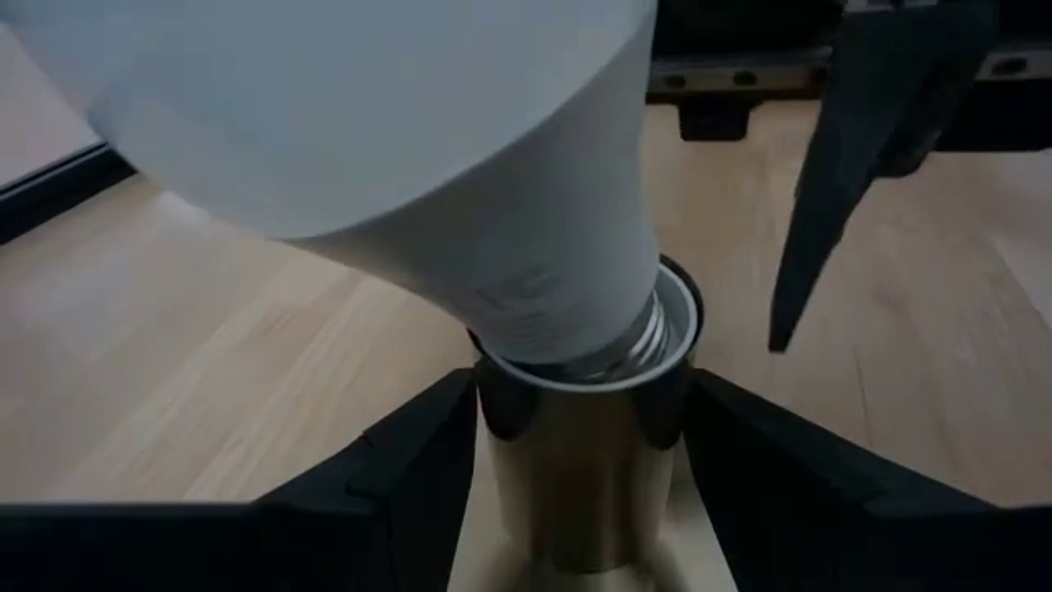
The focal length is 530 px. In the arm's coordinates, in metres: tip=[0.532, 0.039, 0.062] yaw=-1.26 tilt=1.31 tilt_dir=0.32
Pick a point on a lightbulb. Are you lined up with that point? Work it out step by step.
Lightbulb: pixel (403, 132)
Spot straight below the gripper: (577, 550)
Gap right in the picture ≈ -0.017 m
Gap up in the picture ≈ -0.034 m (as if seen from straight overhead; perspective puts the point's pixel above the landing spot)
Picture right, in the arm's axes = (cos(yaw), sin(yaw)) = (cos(-1.26), sin(-1.26)) = (0.306, -0.952)
Picture up, in the arm's axes = (-sin(yaw), cos(yaw)) = (0.952, 0.306)
Move = gap right × picture right + gap up × picture up = -0.017 × (0.306, -0.952) + (-0.034) × (0.952, 0.306) = (-0.038, 0.006) m
Target = tip + move = (0.532, 0.039) + (-0.038, 0.006) = (0.494, 0.045) m
Length of the move = √((-0.038)² + 0.006²) = 0.038 m
Lined up (within 0.02 m)? 0.038 ≥ 0.02, so no
